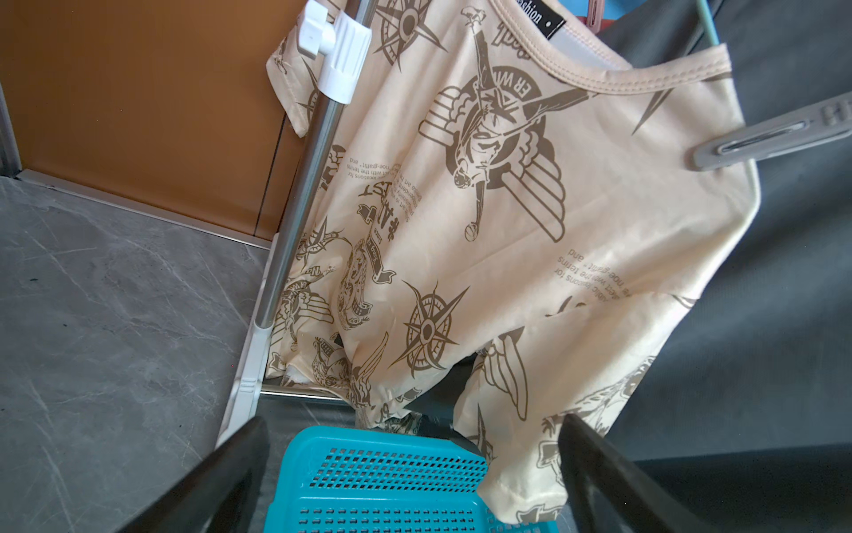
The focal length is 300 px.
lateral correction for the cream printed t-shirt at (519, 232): 9.0 centimetres right
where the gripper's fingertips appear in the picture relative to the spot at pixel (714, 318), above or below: below
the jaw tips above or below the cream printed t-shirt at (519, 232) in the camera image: below
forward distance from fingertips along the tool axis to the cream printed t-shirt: 18.1 centimetres
